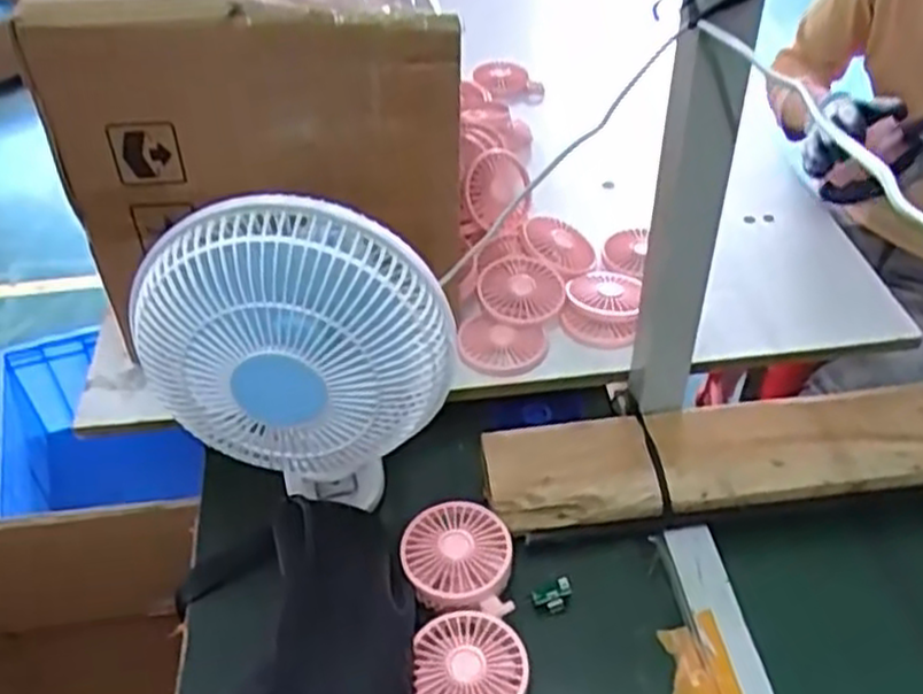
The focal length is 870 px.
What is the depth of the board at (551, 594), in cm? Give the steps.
Endpoints: (533, 606), (571, 584)
True size: about 3.5 cm
Size in the image = sqrt((571 - 533)^2 + (606 - 584)^2) = 44 px
Depth = focal length * true size / size in the image = 870 * 3.5 / 44 = 69.2 cm
